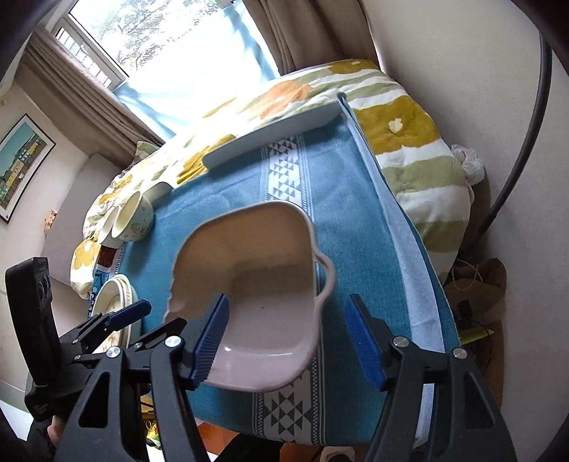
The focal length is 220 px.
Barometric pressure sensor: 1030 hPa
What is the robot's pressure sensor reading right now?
It reads 1030 hPa.
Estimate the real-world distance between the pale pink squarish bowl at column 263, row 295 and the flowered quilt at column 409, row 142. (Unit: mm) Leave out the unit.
476
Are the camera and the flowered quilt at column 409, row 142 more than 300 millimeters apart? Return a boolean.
True
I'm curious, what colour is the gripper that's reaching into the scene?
The gripper is black.
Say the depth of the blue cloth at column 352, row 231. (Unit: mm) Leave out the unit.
205
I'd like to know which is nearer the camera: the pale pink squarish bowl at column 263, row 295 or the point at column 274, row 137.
pale pink squarish bowl
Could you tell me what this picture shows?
A black gripper is held over a table with a blue covering, where a pale pinkish tub-like container sits near some cups, with a patterned quilt and a window behind.
